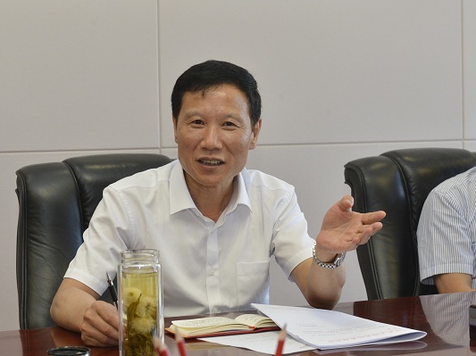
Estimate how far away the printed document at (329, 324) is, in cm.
172.5
